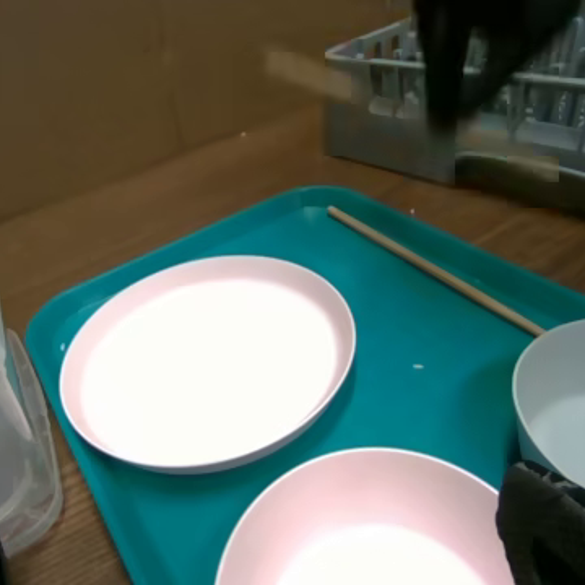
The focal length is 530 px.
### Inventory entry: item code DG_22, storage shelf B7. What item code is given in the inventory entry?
The item code is DG_22.

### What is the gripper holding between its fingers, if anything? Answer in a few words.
Nothing that can be seen

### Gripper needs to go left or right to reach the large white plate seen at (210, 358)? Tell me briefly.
Left.

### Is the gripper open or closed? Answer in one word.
Open

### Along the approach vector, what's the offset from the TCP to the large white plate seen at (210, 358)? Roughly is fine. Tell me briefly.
About 22 centimetres.

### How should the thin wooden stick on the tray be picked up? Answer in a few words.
Pinch it gently near the middle

